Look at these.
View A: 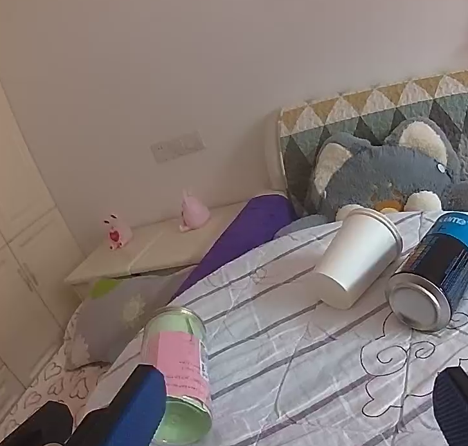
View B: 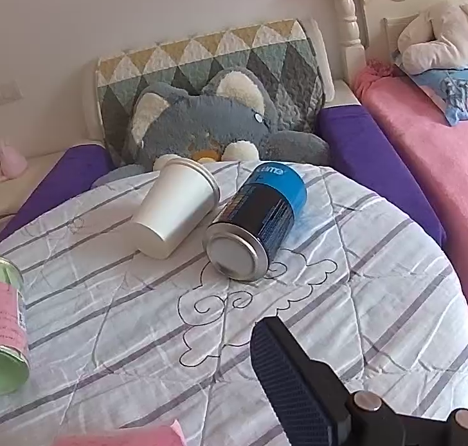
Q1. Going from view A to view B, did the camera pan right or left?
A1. right

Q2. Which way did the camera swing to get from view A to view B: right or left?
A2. right

